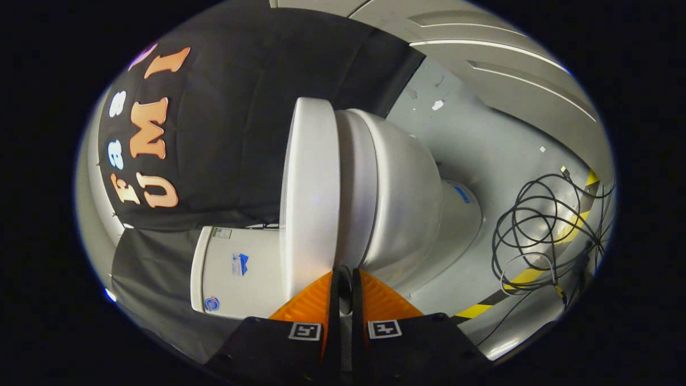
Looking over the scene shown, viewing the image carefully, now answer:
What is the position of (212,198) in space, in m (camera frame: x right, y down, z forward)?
(-0.880, 0.036, 1.037)

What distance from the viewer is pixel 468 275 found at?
29.3cm

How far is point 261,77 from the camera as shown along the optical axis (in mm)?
589

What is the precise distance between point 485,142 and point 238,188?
1.23m

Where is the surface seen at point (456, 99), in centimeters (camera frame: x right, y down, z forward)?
(32.8, -31.7, 39.9)

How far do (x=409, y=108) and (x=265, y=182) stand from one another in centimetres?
92.0

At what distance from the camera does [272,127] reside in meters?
0.81

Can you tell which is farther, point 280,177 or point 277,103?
point 280,177

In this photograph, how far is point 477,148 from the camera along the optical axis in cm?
34.1

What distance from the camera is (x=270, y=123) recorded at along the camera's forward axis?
785mm

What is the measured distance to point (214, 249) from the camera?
42.5 cm

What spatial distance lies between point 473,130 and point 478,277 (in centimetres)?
39.0

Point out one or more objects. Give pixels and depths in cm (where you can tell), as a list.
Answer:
- bowl [408, 196]
- tank [236, 270]: 40.7 cm
- yellow-and-black tape strip [522, 277]
- grey floor [476, 140]: 34.4 cm
- seat [356, 191]

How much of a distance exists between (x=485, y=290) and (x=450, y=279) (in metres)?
0.10

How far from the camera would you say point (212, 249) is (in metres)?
0.42

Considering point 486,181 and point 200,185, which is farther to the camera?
point 200,185

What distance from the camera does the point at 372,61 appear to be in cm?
64.4

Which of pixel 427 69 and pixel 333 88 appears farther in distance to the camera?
pixel 333 88
